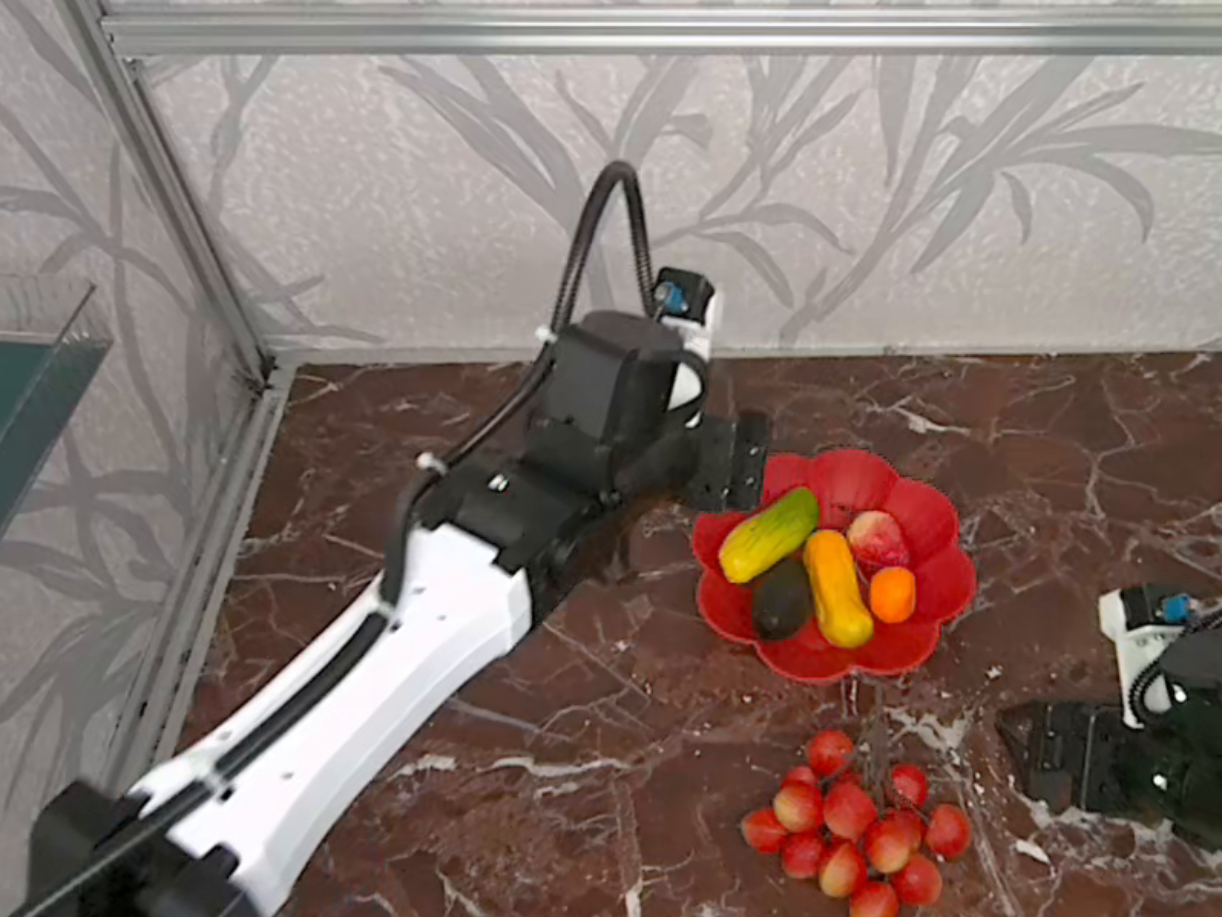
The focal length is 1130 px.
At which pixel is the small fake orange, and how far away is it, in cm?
(891, 594), 99.8 cm
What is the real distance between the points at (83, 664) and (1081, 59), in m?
1.030
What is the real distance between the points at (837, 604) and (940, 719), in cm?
13.1
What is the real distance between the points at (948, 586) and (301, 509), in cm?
63.1
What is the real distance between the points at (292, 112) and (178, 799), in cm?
78.1
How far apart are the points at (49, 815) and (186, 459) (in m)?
0.794
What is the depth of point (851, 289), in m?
1.220
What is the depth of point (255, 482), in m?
1.149
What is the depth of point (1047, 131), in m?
1.075
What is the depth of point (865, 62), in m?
1.019
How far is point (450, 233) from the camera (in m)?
1.161
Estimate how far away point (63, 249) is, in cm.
95.0
